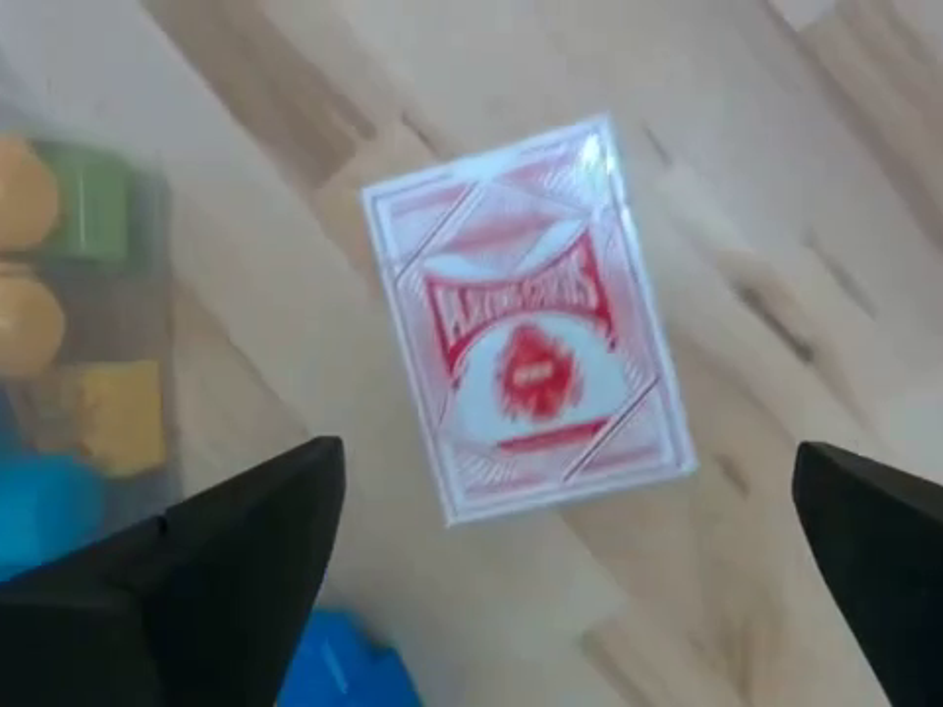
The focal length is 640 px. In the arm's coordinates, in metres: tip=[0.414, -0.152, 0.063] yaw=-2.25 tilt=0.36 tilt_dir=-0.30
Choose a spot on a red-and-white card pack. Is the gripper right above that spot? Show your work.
Red-and-white card pack: at (509, 264)
Going straight down, the gripper lands at: (587, 414)
Gap right in the image ≈ -0.022 m
Gap up in the image ≈ 0.043 m
Image right, in the arm's axes = (cos(yaw), sin(yaw)) = (cos(-2.25), sin(-2.25)) = (-0.628, -0.778)
Image up, in the arm's axes = (-sin(yaw), cos(yaw)) = (0.778, -0.628)
Move = gap right × image right + gap up × image up = -0.022 × (-0.628, -0.778) + 0.043 × (0.778, -0.628) = (0.047, -0.010) m
Goal = tip + move = (0.414, -0.152) + (0.047, -0.010) = (0.461, -0.162) m
Length of the move = √(0.047² + (-0.010)²) = 0.048 m
Lined up (within 0.02 m)? 0.048 ≥ 0.02, so no
